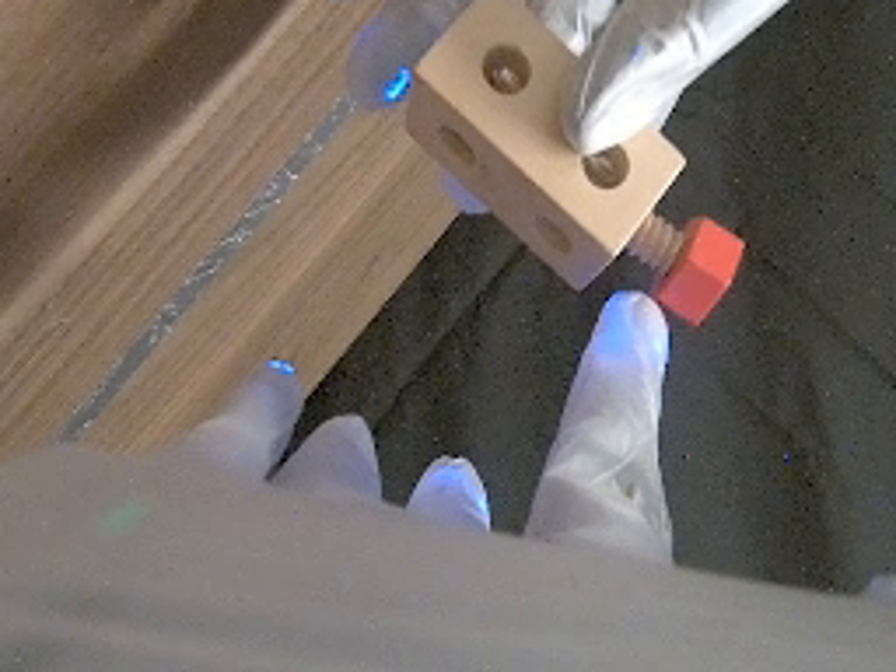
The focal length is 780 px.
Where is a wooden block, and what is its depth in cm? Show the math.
Location: (495, 75)
Endpoints: (439, 44), (635, 229)
Size in pixels = sqrt((635 - 439)^2 + (229 - 44)^2) = 270 px
Physical size: about 5.9 cm
Distance = focal length * physical size / size in pixels = 780 * 5.9 / 270 = 17.0 cm
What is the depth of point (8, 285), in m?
0.252
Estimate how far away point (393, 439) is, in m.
0.600
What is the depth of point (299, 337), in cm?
50.2
